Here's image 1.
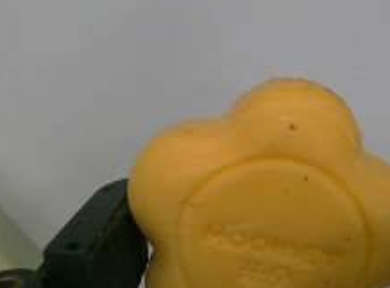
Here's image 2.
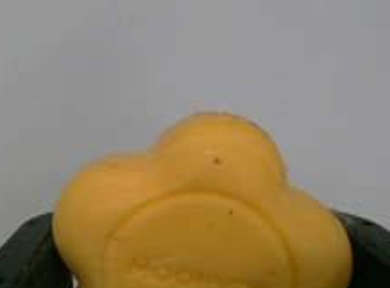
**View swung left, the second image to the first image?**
yes

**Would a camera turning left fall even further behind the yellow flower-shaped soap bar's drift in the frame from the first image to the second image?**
no

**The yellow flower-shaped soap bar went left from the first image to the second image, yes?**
yes

